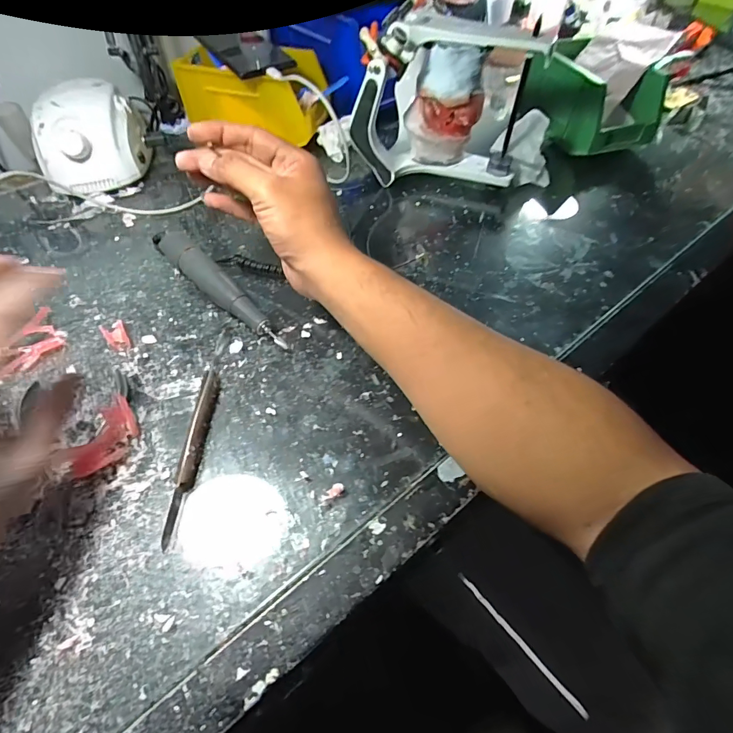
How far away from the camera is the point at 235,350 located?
0.35 meters

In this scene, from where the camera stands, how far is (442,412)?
26.4 centimetres

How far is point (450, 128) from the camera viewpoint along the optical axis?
1.504 ft

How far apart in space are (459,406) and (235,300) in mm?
218

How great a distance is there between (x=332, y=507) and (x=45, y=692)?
17.2 cm

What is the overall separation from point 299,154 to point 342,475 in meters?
0.23

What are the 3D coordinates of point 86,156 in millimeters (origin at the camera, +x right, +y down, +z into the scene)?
(-309, -231, 455)

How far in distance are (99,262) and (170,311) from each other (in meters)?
0.11

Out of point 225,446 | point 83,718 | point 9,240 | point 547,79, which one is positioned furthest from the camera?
point 547,79

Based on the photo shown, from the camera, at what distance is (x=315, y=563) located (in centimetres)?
25.3

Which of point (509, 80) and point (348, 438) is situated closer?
point (348, 438)

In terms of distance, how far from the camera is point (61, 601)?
237 millimetres

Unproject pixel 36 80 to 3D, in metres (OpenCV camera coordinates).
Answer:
(-0.397, -0.345, 0.497)

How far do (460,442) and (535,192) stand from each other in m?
0.40

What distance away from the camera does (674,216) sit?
478mm

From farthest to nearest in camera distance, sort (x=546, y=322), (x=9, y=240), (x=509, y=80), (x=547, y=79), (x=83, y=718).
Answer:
(x=509, y=80) → (x=547, y=79) → (x=9, y=240) → (x=546, y=322) → (x=83, y=718)

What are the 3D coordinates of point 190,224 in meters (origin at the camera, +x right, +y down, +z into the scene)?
(-0.194, -0.157, 0.456)

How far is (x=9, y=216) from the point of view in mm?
463

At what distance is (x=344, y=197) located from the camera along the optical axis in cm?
49.1

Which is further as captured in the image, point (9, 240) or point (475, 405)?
point (9, 240)

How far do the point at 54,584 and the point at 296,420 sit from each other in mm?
171

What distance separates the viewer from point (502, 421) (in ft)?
0.79
